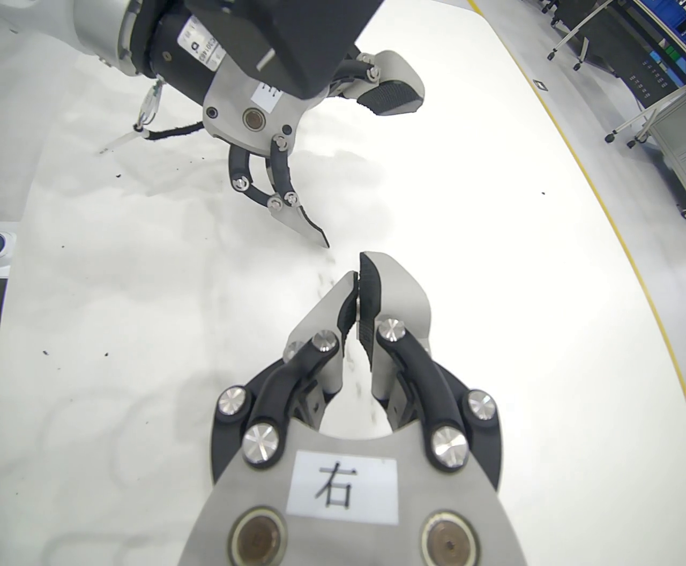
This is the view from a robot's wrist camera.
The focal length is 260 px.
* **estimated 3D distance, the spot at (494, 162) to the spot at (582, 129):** 240.1 centimeters
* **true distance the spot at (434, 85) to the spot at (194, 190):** 31.5 centimeters
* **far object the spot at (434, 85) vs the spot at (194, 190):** the spot at (434, 85)
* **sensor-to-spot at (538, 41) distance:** 232.2 centimeters
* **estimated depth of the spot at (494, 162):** 29.0 centimeters
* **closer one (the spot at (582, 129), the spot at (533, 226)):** the spot at (533, 226)
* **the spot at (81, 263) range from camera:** 17.1 centimeters
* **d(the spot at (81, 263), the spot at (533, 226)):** 40.0 centimeters
